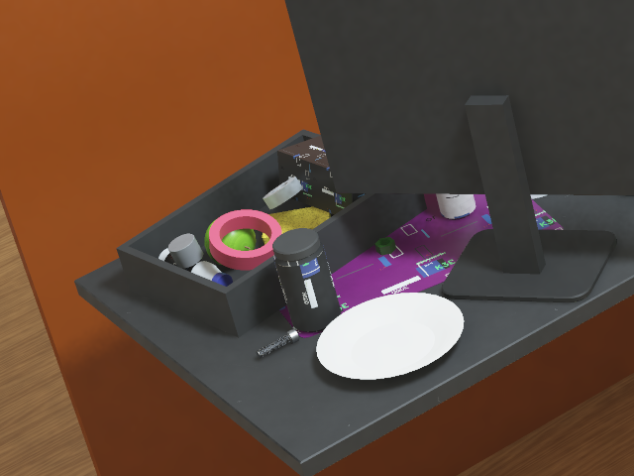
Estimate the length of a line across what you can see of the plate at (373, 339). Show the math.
Actual size ≈ 20.4 cm
Edge pixels: (317, 354), (463, 317)
Size in pixels = √((463 − 317)² + (354 − 317)²) = 151 px
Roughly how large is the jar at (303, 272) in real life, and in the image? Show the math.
Actual size ≈ 14.7 cm
Edge pixels: (292, 229), (320, 331)
Size in pixels = √((320 − 292)² + (331 − 229)²) = 106 px
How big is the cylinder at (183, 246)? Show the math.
Actual size ≈ 4.9 cm
Edge pixels: (178, 236), (192, 265)
Size in pixels = √((192 − 178)² + (265 − 236)²) = 32 px
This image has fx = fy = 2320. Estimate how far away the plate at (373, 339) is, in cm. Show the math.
Distance from the camera = focal length × actual size ÷ size in pixels = 2320 × 20.4 ÷ 151 = 313.4 cm
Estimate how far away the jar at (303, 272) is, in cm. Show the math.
Distance from the camera = focal length × actual size ÷ size in pixels = 2320 × 14.7 ÷ 106 = 321.7 cm
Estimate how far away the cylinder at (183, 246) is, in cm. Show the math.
Distance from the camera = focal length × actual size ÷ size in pixels = 2320 × 4.9 ÷ 32 = 355.2 cm
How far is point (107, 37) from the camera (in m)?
3.635
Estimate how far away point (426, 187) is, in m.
3.241
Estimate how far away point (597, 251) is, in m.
3.227
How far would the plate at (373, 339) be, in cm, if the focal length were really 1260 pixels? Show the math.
Distance from the camera = focal length × actual size ÷ size in pixels = 1260 × 20.4 ÷ 151 = 170.2 cm
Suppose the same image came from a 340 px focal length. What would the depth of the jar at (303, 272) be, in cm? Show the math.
Distance from the camera = focal length × actual size ÷ size in pixels = 340 × 14.7 ÷ 106 = 47.2 cm
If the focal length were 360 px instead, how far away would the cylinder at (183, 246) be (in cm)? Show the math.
Distance from the camera = focal length × actual size ÷ size in pixels = 360 × 4.9 ÷ 32 = 55.1 cm
